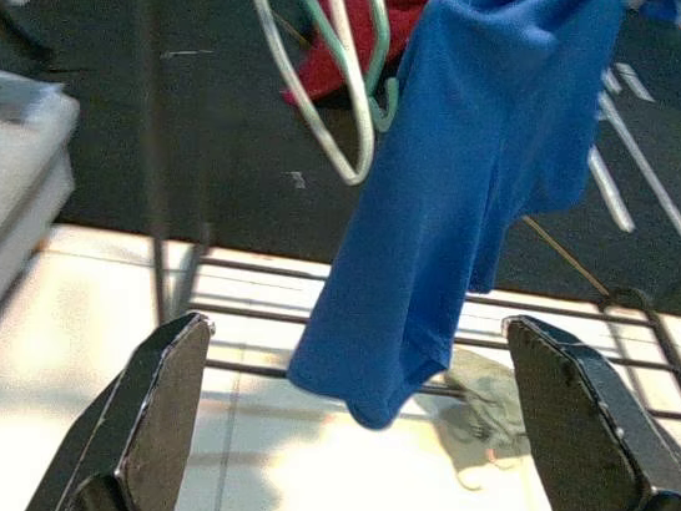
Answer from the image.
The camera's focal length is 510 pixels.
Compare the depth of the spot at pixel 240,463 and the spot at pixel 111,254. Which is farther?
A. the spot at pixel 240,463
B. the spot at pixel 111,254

B

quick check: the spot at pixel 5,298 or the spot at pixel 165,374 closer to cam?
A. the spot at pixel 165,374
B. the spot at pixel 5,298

A

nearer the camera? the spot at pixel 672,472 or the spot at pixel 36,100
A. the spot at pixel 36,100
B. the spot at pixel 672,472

B

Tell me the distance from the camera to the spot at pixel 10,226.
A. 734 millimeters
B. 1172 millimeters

A

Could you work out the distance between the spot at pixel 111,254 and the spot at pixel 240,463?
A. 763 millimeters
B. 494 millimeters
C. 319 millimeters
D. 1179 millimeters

B

